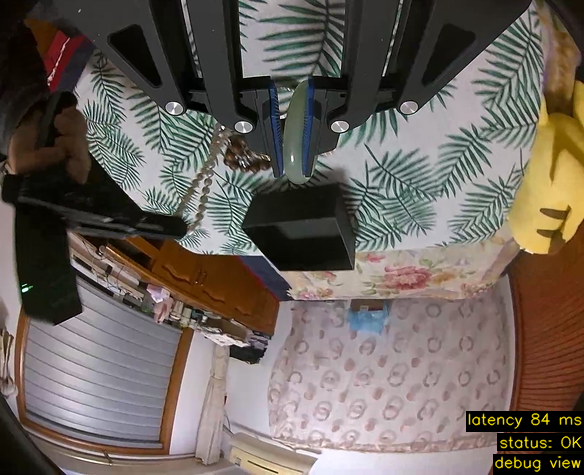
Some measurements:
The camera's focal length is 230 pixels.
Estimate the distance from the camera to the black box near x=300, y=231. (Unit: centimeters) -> 36.7 centimeters
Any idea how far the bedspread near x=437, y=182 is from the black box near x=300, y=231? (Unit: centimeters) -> 22.3 centimeters
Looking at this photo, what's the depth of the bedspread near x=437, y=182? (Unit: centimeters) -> 23.0 centimeters
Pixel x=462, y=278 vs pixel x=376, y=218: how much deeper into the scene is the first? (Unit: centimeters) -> 60.3 centimeters
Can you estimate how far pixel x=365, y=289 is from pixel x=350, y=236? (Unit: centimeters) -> 105.9 centimeters
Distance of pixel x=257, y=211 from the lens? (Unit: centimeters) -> 29.3 centimeters
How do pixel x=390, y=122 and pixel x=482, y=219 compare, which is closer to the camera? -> Pixel x=390, y=122
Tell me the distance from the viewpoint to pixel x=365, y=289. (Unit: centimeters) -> 124.1 centimeters
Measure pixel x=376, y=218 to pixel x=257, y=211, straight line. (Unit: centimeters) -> 16.8 centimeters
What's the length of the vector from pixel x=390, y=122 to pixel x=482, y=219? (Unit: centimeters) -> 22.5 centimeters
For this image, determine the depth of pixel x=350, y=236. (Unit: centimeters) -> 30.9 centimeters
